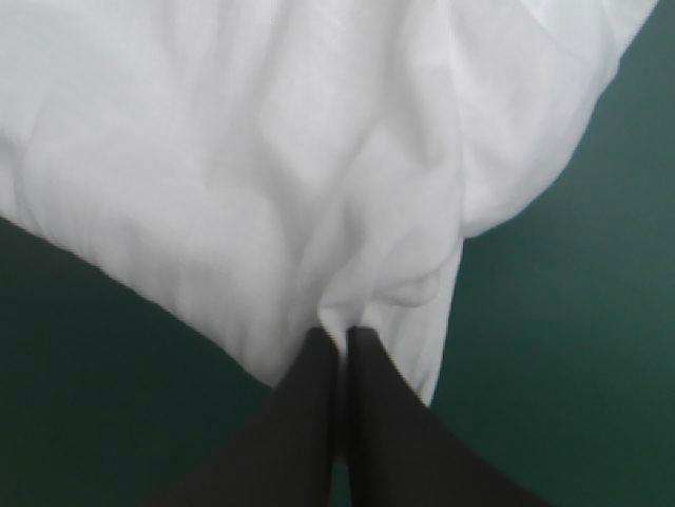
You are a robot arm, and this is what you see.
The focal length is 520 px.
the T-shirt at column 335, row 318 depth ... 118 mm
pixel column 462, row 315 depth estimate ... 174 mm
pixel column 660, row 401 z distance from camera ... 172 mm
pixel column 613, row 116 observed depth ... 153 mm
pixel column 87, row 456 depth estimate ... 208 mm
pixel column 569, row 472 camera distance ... 183 mm
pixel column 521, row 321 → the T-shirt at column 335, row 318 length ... 82 mm
